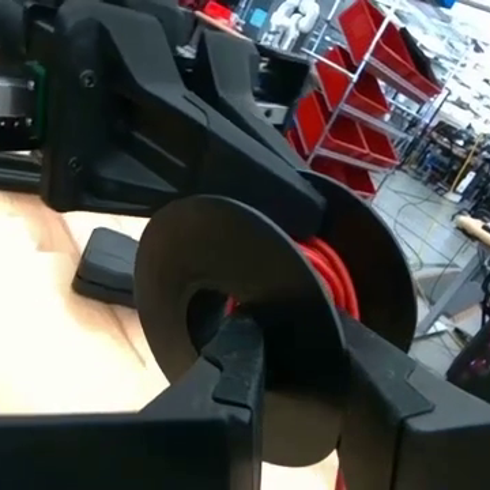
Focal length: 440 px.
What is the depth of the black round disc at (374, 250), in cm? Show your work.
True span: about 1.4 cm
Edge pixels: (346, 265), (394, 241)
Span in pixels = sqrt((394 - 346)^2 + (265 - 241)^2) = 54 px
Distance = focal length * true span / span in pixels = 440 * 1.4 / 54 = 11.4 cm
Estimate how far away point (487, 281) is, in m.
2.333
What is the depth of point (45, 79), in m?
0.118
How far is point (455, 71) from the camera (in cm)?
437.5
